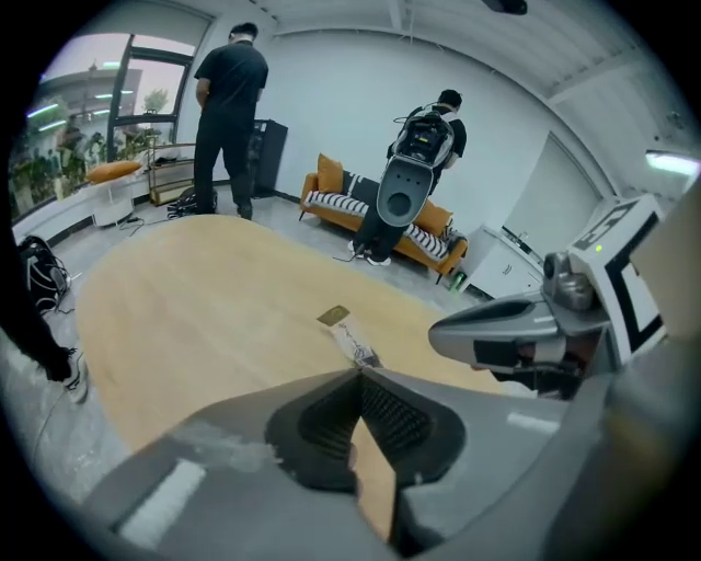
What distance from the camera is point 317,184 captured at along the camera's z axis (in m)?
1.44

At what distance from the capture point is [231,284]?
0.25 metres

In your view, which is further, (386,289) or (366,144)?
(366,144)

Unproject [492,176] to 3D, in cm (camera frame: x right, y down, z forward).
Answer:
(153.6, -124.8, 134.9)

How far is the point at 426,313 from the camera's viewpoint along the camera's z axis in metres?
0.38

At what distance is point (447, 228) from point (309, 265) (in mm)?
1857

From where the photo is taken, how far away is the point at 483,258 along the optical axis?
58.14 inches

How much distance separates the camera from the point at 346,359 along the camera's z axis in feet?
0.74

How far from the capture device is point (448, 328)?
0.434 feet

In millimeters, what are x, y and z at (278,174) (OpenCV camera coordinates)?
(-1132, -1634, 2004)

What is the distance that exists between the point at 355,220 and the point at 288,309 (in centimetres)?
138.8

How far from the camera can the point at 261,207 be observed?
1.69 m

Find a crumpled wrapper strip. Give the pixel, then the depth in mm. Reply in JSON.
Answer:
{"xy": [353, 340], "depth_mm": 242}

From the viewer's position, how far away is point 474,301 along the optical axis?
5.483 feet

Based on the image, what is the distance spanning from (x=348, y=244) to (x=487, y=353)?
1.55m

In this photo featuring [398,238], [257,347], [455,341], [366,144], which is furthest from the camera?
[366,144]

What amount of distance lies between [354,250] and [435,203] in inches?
46.57

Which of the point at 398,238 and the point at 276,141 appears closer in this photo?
the point at 398,238
